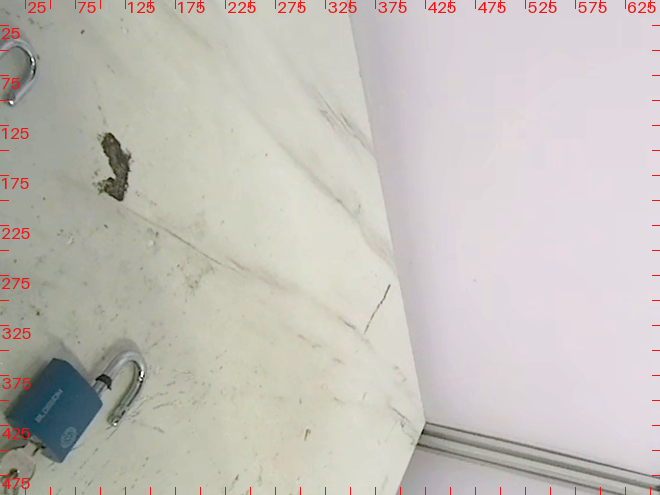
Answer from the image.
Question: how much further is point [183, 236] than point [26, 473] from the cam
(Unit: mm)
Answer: around 91 mm

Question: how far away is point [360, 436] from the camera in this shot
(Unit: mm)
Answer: around 693 mm

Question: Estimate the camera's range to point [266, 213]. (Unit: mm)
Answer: around 494 mm

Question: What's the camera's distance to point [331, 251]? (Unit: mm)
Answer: around 588 mm

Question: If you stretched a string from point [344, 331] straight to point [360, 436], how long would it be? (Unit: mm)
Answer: around 136 mm

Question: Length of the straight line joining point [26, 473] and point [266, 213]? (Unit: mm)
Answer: around 230 mm

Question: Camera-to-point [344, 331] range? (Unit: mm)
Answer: around 629 mm

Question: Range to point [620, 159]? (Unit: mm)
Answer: around 548 mm

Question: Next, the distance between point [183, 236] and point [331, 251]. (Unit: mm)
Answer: around 191 mm

